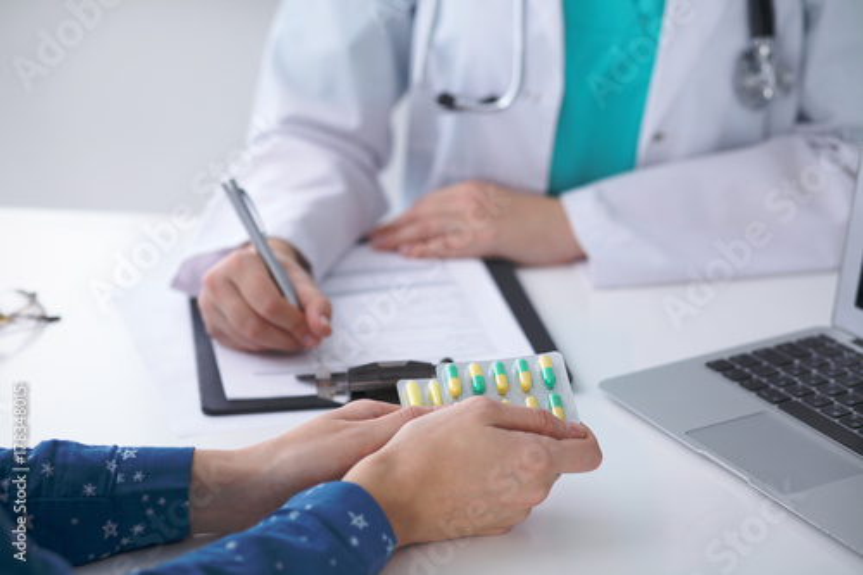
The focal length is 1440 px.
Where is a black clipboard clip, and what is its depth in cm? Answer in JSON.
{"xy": [368, 380], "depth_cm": 91.7}
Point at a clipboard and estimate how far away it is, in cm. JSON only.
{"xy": [314, 401], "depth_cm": 93.3}
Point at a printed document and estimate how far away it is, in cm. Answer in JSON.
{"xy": [387, 322], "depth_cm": 102.8}
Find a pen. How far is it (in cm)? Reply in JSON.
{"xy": [259, 239], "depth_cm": 99.7}
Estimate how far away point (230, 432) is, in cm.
90.7
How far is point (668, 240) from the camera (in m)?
1.14
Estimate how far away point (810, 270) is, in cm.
113.8
